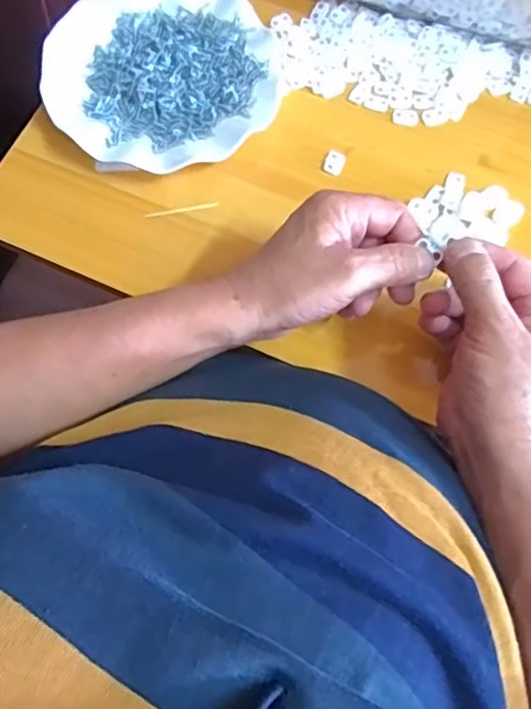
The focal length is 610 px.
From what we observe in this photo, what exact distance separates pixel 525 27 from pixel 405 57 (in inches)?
3.58

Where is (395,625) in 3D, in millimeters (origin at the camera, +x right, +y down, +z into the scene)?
(51, 109, 257)

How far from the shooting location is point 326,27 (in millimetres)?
511

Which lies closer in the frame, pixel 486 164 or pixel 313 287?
pixel 313 287

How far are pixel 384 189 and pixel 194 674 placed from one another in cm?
38.1

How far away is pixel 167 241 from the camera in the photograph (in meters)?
0.443

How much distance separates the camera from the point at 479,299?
34.7cm

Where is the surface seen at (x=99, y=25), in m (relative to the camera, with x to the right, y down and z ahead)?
(-0.138, -0.271, 0.479)

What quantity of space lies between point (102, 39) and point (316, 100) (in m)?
0.182

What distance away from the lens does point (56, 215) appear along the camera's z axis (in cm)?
44.1

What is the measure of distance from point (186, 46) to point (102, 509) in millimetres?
390

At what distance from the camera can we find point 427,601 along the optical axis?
26.4 centimetres

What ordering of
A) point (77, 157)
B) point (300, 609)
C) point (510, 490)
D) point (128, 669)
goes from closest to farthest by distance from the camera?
point (128, 669) → point (300, 609) → point (510, 490) → point (77, 157)

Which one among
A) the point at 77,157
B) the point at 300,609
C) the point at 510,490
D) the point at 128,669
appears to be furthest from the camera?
the point at 77,157

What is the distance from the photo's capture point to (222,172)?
0.469m

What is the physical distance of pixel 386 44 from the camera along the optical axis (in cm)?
50.8

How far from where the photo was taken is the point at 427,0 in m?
0.495

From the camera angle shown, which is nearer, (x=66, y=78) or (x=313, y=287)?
(x=313, y=287)

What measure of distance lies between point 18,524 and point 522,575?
257 millimetres

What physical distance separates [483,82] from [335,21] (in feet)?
0.434

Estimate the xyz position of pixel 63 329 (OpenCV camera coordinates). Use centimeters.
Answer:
(-11.9, -1.5, 34.8)

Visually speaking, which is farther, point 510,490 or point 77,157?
point 77,157

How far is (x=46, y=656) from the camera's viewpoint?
0.563 feet
